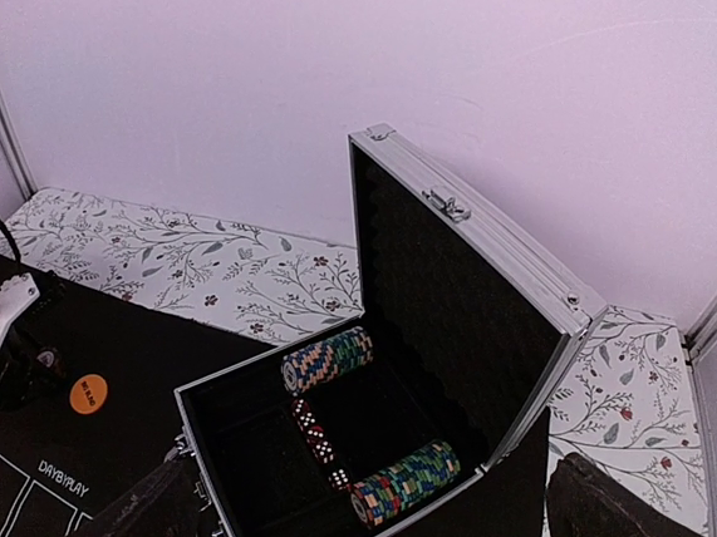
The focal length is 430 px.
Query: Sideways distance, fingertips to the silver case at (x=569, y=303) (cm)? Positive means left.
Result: -9.2
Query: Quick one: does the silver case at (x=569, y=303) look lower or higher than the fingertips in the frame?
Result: higher
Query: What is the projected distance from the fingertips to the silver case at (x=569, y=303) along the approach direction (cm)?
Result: 9.5
